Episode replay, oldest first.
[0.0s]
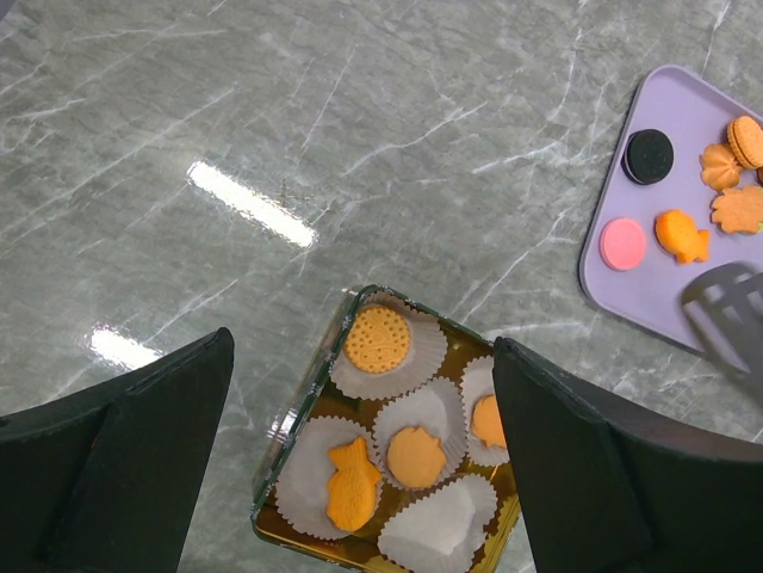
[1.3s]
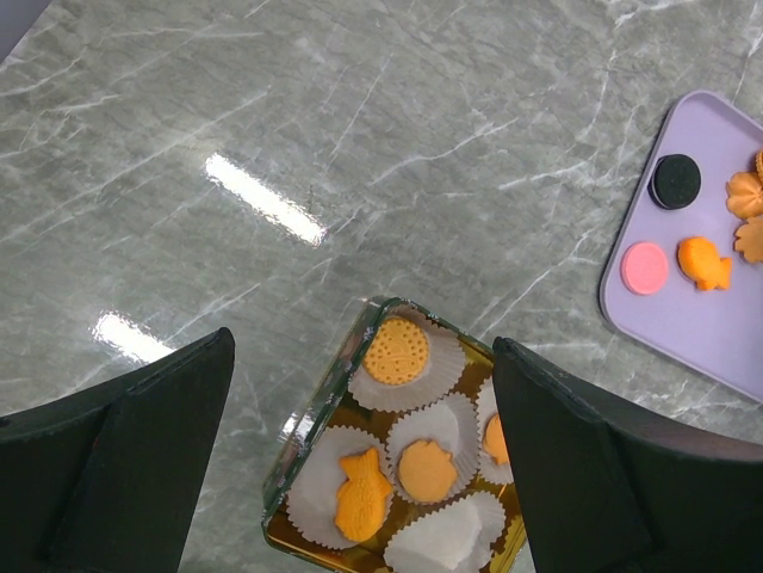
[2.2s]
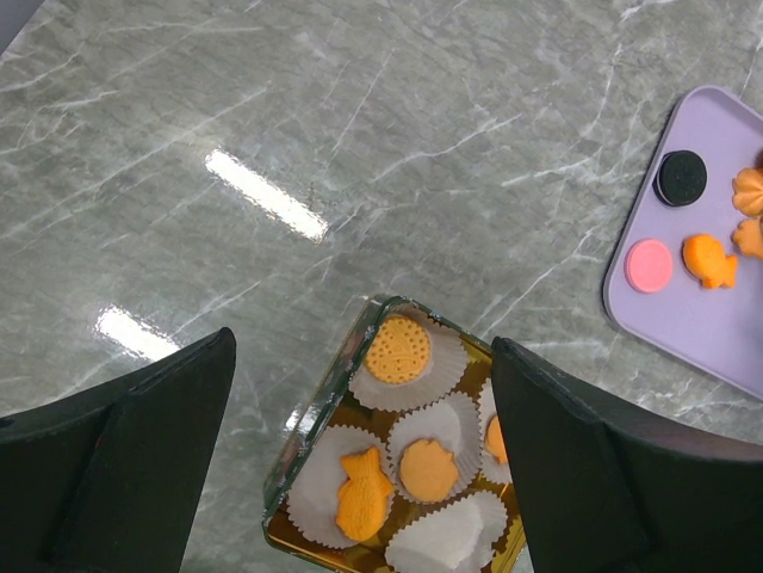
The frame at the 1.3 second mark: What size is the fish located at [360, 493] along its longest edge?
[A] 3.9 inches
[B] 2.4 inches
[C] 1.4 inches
B
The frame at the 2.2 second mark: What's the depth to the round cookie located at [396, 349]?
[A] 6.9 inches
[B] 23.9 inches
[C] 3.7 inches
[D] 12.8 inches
D
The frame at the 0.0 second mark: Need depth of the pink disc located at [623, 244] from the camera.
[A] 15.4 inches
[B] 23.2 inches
A
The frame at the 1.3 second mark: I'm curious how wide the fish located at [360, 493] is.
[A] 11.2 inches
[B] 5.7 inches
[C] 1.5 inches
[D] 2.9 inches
C
